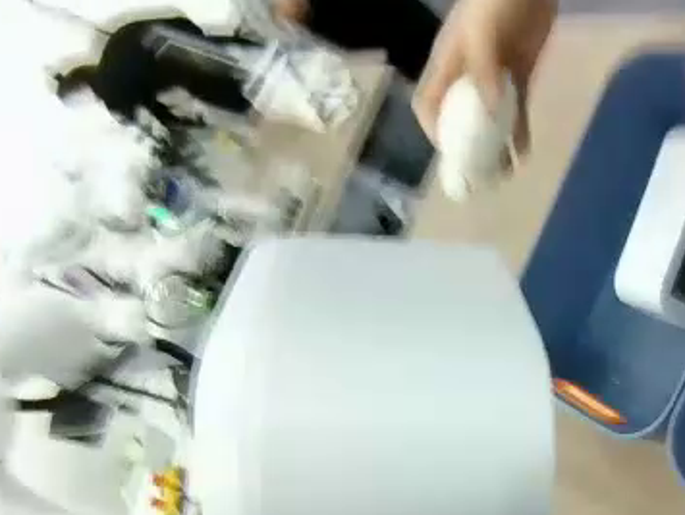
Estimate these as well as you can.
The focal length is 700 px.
Question: How do the spot at pixel (649, 110) and the spot at pixel (454, 361) compare, which is closer to the camera?
Answer: spot at pixel (454, 361)

Question: how far away is the spot at pixel (556, 255) from the spot at pixel (593, 172)
Report lengths in cm.
Answer: 7.6

Question: Can you tell how far the spot at pixel (593, 172) is from the camera? Report lengths in cm.
Answer: 54.9

Question: how far is the spot at pixel (525, 226) from the spot at pixel (454, 361) in real life
Report lengths in cm.
Answer: 67.1

Question: Give the 3D distance separating the spot at pixel (20, 54) and the spot at pixel (649, 110). Report lengths in cm.
Answer: 500.9

Question: Which lies at the greater depth: the spot at pixel (556, 255) or the spot at pixel (20, 54)?
Answer: spot at pixel (20, 54)

Question: distance from camera to the spot at pixel (334, 490)? Report lengths in cm.
Answer: 8.1

Question: Find the distance between the spot at pixel (525, 226) and the camera. Report lengths in cm.
Answer: 73.3

